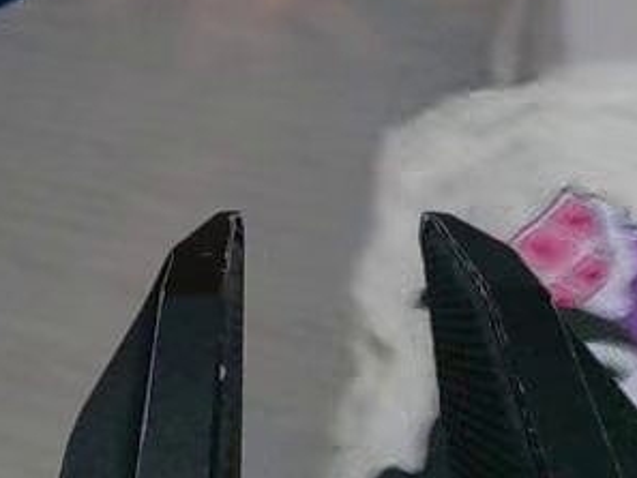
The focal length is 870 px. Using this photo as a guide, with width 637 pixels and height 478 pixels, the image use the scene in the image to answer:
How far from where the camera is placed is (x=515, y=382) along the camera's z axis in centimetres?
8.3

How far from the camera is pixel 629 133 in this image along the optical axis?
1.861ft

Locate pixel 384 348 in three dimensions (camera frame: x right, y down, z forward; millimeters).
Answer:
(38, 63, 536)

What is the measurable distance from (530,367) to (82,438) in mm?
40

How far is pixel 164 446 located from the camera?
7.4 cm

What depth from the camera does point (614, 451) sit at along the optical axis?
3.06 inches

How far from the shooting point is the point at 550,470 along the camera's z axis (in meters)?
0.075

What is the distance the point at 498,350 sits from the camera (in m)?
0.087

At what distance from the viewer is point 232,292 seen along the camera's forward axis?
0.305 feet

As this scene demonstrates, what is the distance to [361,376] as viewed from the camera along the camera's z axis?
0.534 m

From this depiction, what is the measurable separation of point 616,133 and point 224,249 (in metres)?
0.516

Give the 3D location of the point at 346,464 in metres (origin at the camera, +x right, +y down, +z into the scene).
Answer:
(0.014, 0.117, 0.486)

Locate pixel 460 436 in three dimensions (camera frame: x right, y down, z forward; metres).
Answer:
(0.014, 0.020, 0.096)

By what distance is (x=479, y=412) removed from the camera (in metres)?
0.090

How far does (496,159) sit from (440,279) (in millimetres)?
496
